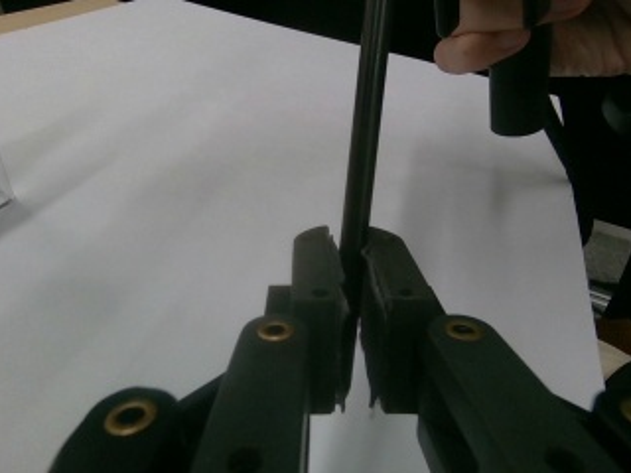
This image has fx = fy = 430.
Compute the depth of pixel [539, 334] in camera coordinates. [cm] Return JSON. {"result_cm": 20.2}
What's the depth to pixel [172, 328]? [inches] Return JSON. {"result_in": 6.9}
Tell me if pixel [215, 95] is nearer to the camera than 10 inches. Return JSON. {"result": false}
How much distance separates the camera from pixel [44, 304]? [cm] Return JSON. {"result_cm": 17.3}
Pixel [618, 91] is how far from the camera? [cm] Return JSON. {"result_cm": 33.3}
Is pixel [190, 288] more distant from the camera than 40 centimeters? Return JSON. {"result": false}
